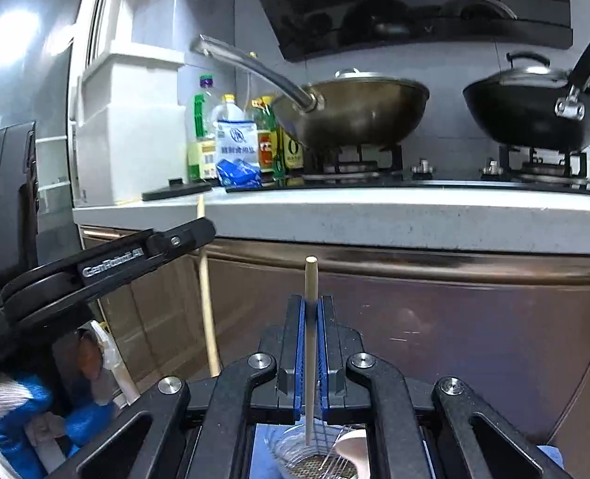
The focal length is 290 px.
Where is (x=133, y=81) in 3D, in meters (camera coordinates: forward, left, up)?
(0.494, 0.366, 0.345)

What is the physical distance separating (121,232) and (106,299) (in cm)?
29.6

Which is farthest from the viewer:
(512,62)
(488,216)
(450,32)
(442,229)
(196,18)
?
(196,18)

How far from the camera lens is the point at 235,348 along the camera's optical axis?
0.43 m

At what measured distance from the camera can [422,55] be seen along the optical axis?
0.62m

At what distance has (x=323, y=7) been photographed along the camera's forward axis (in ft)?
1.92

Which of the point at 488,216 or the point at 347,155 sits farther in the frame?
the point at 347,155

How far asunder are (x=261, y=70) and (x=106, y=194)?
0.42 meters

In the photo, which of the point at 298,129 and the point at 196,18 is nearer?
the point at 298,129

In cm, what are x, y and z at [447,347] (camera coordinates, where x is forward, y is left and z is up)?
(26.4, -16.3, -11.9)

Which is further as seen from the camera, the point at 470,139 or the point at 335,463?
the point at 470,139

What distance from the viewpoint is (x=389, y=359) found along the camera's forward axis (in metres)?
0.30

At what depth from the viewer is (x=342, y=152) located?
554 millimetres

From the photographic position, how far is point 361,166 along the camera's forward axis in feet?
1.79

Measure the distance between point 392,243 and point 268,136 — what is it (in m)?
0.53

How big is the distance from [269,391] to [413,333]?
0.832ft

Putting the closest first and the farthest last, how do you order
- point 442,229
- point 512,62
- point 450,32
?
point 442,229
point 512,62
point 450,32

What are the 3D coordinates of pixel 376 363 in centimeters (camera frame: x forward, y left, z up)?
(7.8, -2.4, -3.7)

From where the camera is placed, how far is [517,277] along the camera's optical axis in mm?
210

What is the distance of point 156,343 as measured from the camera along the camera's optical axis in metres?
0.57

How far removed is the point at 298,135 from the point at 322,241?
316mm

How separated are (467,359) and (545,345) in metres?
0.10

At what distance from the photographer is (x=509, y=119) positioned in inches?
13.87
